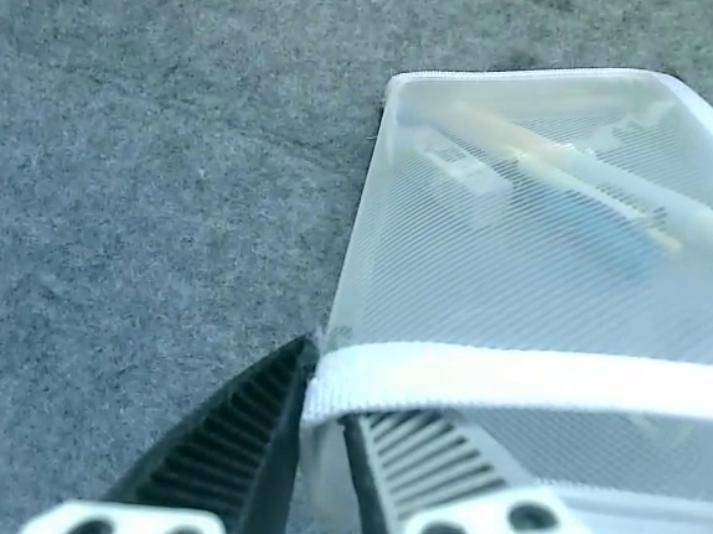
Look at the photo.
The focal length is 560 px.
Judging by eye, point (x=615, y=222) is 23.3 centimeters from the camera.
In the depth comparison of point (x=634, y=239) and point (x=186, y=312), the closer one is point (x=634, y=239).
Between point (x=569, y=259) and point (x=104, y=22), the greater distance from the camera belongs to point (x=104, y=22).
Point (x=0, y=519) appears at a camera distance of 25.5 centimeters.
The distance from the camera to point (x=362, y=202) is 27.0 centimeters.
